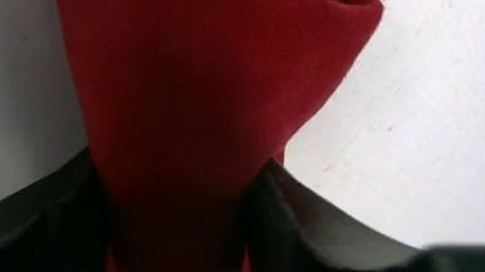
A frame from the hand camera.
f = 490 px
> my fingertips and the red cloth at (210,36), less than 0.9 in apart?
No.
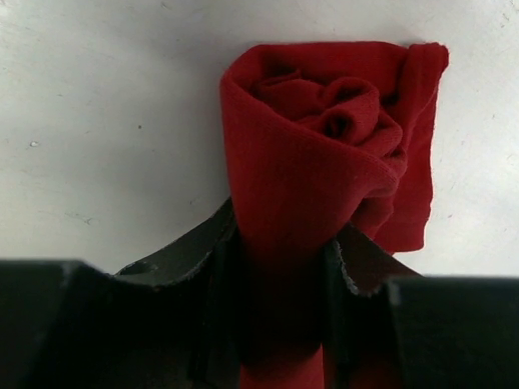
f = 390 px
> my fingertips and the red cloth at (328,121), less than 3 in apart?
Yes.
